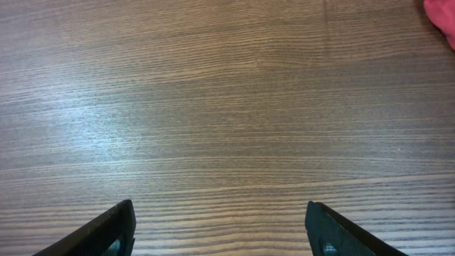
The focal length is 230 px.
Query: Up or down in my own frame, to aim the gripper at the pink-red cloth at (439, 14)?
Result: up
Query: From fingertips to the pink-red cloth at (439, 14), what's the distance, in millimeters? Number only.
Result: 283
